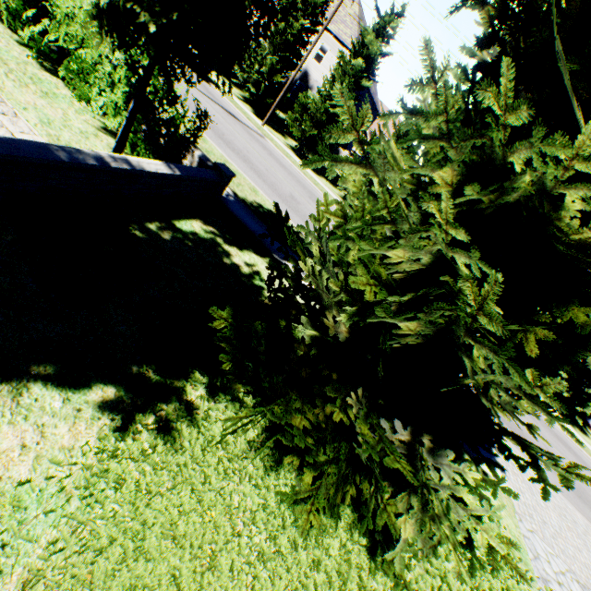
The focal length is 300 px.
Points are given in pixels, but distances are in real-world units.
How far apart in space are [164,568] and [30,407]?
72.1 inches

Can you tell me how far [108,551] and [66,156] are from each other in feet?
15.1

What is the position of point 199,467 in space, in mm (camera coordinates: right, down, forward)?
(-1054, 1900, 3260)

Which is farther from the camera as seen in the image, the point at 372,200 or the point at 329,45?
the point at 329,45

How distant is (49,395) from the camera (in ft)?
9.26

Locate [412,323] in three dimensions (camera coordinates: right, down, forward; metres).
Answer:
(0.90, 0.22, 2.28)

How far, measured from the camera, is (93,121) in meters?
6.76

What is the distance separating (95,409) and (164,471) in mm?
942

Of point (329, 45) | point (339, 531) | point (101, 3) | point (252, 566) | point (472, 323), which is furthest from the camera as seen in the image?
point (329, 45)

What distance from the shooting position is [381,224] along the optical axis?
8.96 ft

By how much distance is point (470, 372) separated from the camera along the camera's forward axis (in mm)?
2301

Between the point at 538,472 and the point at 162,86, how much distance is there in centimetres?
878

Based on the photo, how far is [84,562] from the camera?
2223 mm

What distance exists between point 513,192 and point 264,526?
12.7 feet

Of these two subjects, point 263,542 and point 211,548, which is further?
point 263,542

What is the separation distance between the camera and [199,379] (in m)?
3.93

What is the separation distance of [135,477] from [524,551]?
8221mm

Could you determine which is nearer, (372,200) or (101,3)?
(372,200)

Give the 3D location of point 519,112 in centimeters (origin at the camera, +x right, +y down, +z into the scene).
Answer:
(124, -101, 163)

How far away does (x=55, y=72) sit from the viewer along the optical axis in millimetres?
7148

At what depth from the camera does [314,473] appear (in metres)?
3.33

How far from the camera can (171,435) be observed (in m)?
3.27

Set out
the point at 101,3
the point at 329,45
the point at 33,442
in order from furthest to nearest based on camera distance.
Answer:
the point at 329,45, the point at 101,3, the point at 33,442
